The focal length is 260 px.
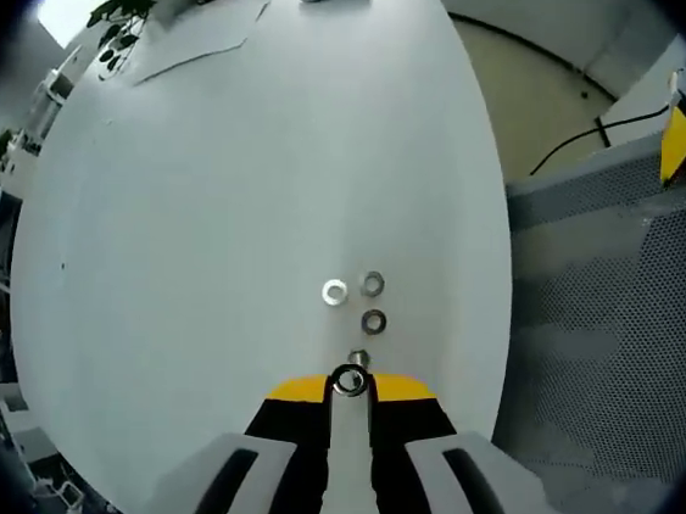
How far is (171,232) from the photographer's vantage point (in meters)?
0.21

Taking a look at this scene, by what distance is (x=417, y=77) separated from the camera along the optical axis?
0.764 ft

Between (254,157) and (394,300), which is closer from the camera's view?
(394,300)

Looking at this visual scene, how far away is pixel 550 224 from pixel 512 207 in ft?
0.15

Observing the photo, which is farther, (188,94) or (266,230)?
(188,94)

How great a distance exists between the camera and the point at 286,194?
0.21 meters

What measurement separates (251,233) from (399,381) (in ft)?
0.55

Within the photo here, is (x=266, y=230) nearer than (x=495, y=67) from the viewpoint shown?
Yes

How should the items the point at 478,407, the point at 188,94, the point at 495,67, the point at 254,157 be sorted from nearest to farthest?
the point at 478,407, the point at 254,157, the point at 188,94, the point at 495,67

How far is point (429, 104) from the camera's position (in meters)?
0.23

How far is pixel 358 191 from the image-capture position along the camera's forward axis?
21.1 centimetres

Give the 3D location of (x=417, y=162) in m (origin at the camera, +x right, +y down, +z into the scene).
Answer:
(0.067, -0.085, 0.214)

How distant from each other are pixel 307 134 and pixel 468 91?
0.640 ft

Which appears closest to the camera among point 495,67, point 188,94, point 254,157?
point 254,157

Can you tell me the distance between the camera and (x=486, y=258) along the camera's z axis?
0.20 meters

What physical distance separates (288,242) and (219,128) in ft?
0.52

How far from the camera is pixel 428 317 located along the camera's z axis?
191 millimetres

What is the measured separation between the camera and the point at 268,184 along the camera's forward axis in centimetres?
21.5

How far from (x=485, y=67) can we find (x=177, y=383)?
194.5 cm

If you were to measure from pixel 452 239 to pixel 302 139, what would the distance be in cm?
16.2

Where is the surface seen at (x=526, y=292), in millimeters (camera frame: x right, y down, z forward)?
(182, 35, 206)

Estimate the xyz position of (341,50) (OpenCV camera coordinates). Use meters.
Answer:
(-0.002, -0.259, 0.246)

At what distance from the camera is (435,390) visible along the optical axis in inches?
7.14
